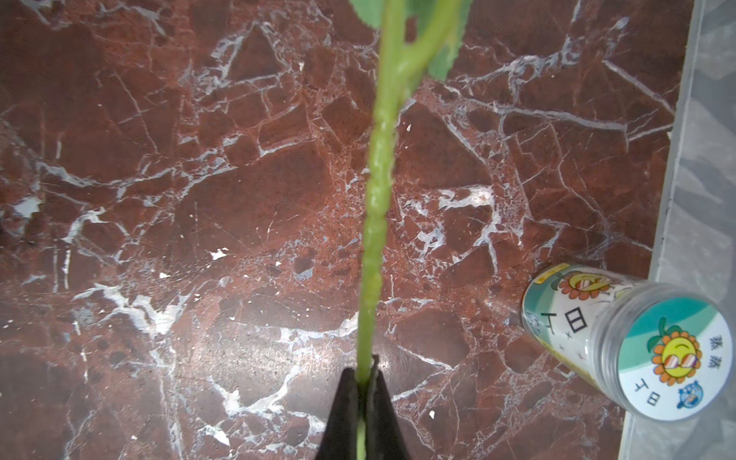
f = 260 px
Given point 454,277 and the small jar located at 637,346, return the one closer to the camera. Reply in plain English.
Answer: Between point 454,277 and the small jar located at 637,346, the one that comes first in depth is the small jar located at 637,346.
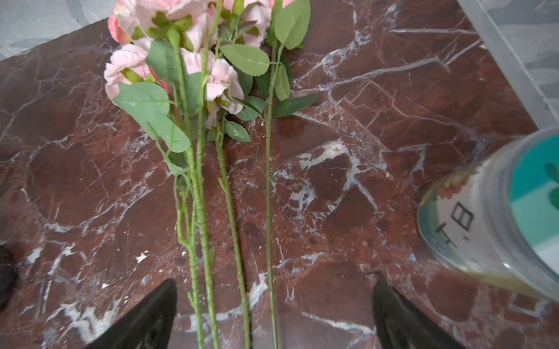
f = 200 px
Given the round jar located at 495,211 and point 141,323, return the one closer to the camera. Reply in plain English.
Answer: Between the round jar located at 495,211 and point 141,323, the one that comes first in depth is point 141,323.
